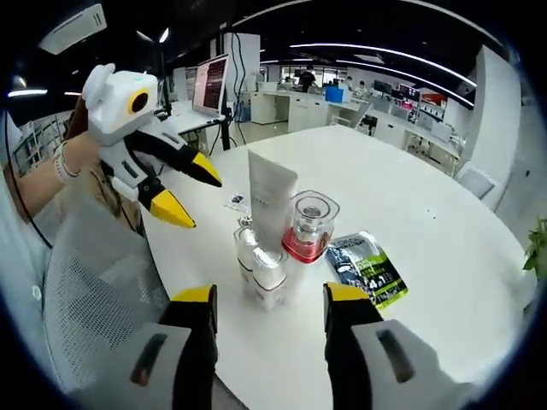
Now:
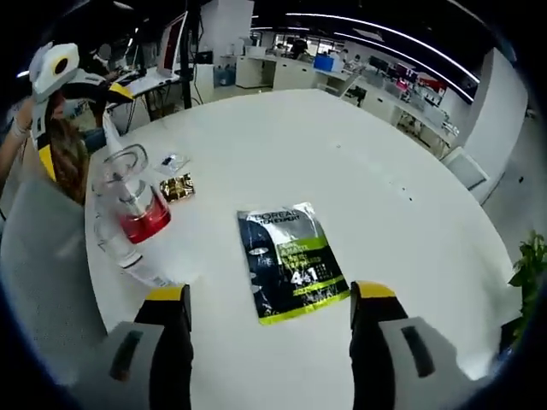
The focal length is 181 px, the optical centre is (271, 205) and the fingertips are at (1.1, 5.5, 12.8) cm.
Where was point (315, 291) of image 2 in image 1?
[386, 291]
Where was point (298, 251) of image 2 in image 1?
[369, 265]
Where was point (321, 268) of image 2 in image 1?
[387, 275]
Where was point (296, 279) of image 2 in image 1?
[373, 285]
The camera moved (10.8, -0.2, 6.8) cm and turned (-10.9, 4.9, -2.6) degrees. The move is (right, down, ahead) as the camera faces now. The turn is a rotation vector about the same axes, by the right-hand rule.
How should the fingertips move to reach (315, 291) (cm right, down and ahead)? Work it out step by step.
Match in image 1: (386, 291)
Lens distortion: too large to triangulate
Estimated depth ≈ 19.7 cm
Right of the camera ≈ 5.3 cm
Down from the camera ≈ 10.4 cm
Offset = (right, down, depth) - fingertips = (5.3, 10.4, 19.7) - (1.1, 5.5, 12.8) = (4.2, 4.9, 6.9) cm
Would the fingertips close on that exact spot? no
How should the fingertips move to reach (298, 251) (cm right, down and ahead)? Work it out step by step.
Match in image 1: (369, 265)
Lens distortion: too large to triangulate
Estimated depth ≈ 23.0 cm
Right of the camera ≈ 3.6 cm
Down from the camera ≈ 6.1 cm
Offset = (right, down, depth) - fingertips = (3.6, 6.1, 23.0) - (1.1, 5.5, 12.8) = (2.5, 0.6, 10.2) cm
Would the fingertips close on that exact spot? no
